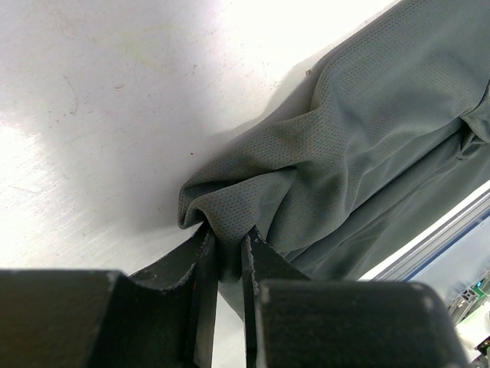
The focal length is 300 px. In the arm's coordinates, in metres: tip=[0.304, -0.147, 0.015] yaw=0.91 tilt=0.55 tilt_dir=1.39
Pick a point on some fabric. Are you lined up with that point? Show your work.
Fabric: pixel (341, 182)
Going straight down, the gripper lands at: (225, 212)
Gap right in the picture ~ 0.057 m
Gap up in the picture ~ 0.014 m
Picture right, in the arm's axes = (cos(yaw), sin(yaw)) = (cos(0.91), sin(0.91)) = (0.614, 0.790)
Picture up, in the arm's axes = (-sin(yaw), cos(yaw)) = (-0.790, 0.614)
Move = gap right * picture right + gap up * picture up = 0.057 * (0.614, 0.790) + 0.014 * (-0.790, 0.614) = (0.024, 0.054) m
Target = tip + move = (0.304, -0.147) + (0.024, 0.054) = (0.328, -0.093) m
Length of the move = sqrt(0.024**2 + 0.054**2) = 0.059 m
Lined up (within 0.02 m)? 0.059 >= 0.02, so no
